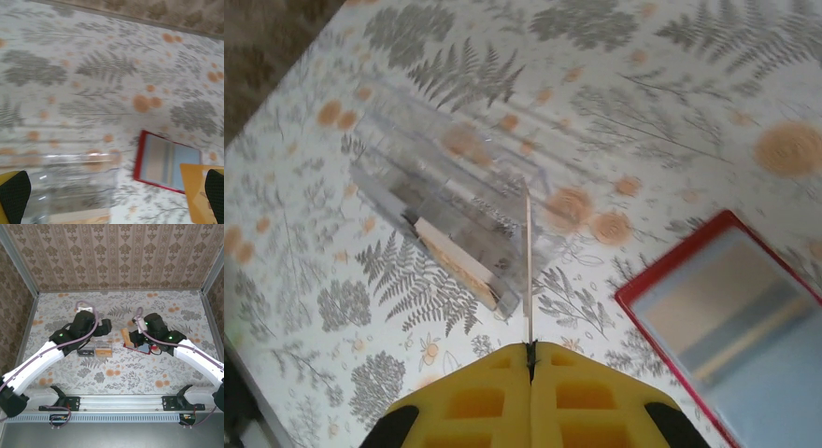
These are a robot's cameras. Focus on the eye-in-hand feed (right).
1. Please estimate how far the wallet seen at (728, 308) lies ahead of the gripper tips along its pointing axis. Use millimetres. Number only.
123
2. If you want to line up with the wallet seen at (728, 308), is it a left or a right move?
right
